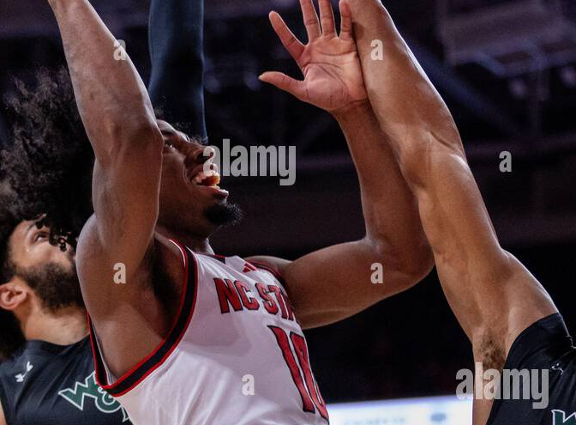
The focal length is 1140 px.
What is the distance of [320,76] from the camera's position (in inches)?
130

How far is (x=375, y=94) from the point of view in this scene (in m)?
3.25

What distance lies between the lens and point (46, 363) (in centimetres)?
328

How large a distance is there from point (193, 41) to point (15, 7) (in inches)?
316

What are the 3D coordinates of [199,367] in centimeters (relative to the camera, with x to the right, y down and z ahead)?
(-20, 34, 252)

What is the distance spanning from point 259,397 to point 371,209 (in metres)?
0.89

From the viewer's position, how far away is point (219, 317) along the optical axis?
259 cm

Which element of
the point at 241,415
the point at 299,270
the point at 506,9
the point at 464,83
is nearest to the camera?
the point at 241,415

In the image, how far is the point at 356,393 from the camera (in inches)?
493

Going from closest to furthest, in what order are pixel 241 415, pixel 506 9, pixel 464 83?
pixel 241 415 < pixel 506 9 < pixel 464 83

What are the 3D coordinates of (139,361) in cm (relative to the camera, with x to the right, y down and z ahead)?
(-33, 33, 250)

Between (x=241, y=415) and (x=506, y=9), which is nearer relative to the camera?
(x=241, y=415)

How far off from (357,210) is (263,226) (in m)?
1.16

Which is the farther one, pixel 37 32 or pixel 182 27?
pixel 37 32

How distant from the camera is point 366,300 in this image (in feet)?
10.5

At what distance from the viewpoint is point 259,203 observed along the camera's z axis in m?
13.7

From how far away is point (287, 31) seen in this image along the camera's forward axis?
3.48 metres

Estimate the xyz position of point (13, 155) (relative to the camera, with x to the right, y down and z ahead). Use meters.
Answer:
(-0.75, -0.15, 3.09)

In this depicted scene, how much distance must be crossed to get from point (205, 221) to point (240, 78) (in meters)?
8.78

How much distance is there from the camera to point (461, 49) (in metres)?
10.1

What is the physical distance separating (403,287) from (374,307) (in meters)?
9.94

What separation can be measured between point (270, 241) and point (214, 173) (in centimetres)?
1075
